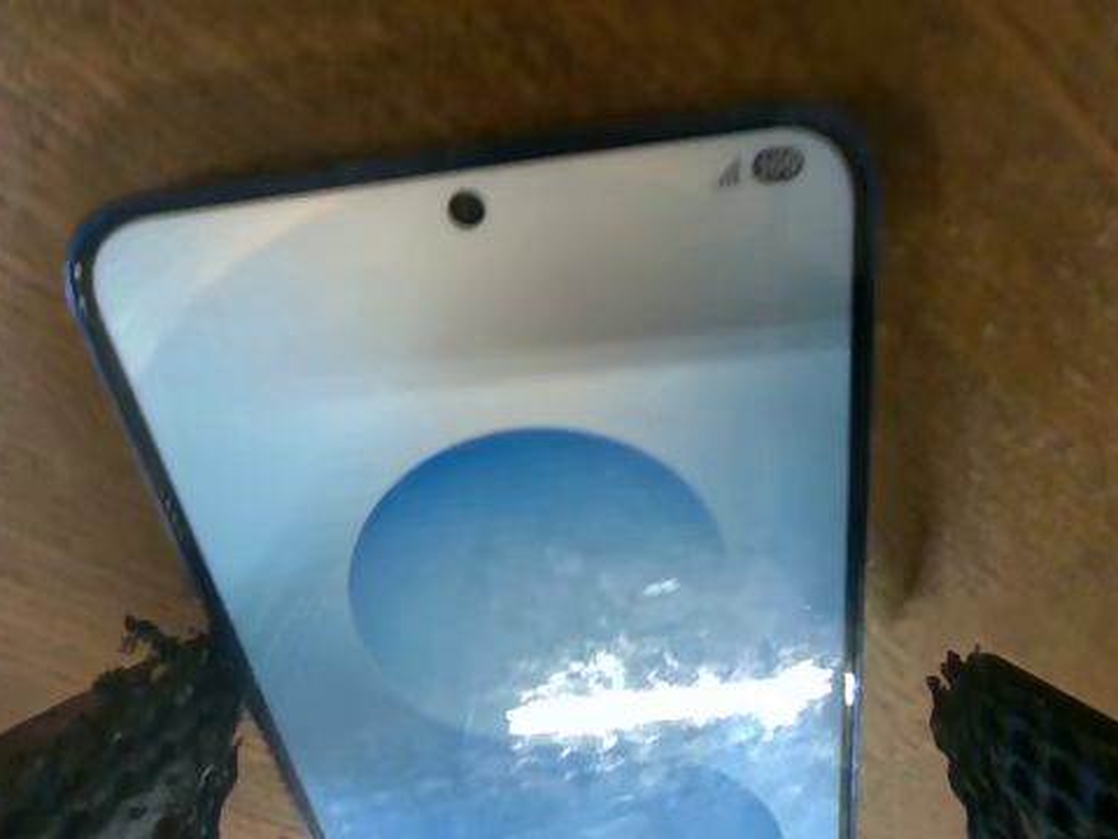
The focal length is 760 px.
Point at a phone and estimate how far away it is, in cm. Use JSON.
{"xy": [483, 369], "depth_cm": 7.9}
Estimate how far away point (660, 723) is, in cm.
10.0
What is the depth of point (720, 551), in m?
0.090
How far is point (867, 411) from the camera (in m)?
0.087
